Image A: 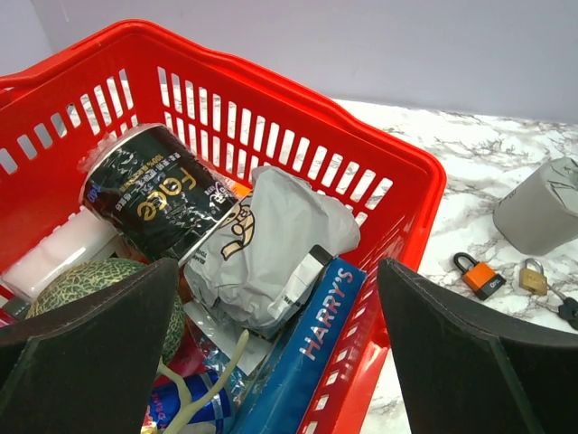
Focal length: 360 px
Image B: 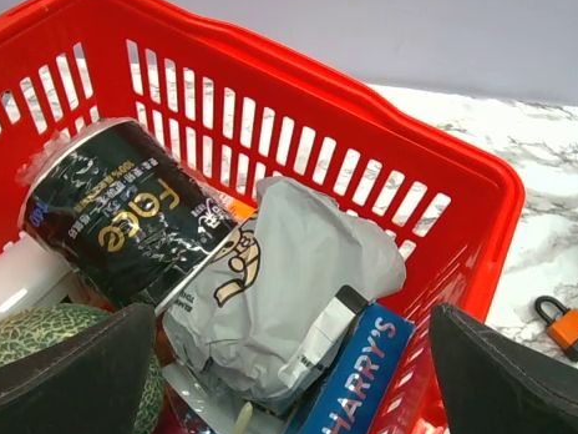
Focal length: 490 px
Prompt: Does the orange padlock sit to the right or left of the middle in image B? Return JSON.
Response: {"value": "right"}

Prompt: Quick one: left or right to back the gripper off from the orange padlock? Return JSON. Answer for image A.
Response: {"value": "left"}

